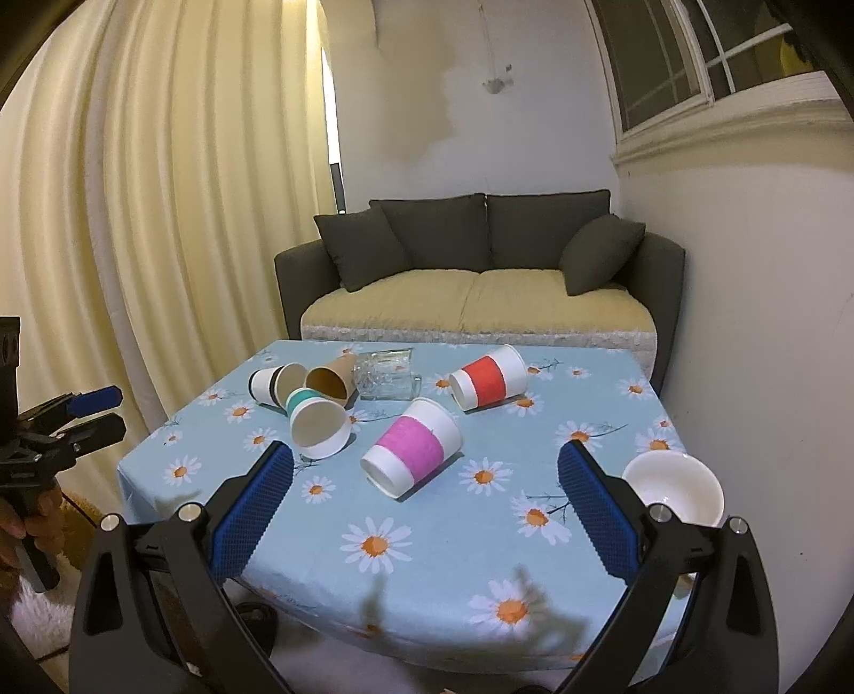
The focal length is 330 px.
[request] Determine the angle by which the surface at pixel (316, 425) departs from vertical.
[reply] 9°
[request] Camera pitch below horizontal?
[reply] 23°
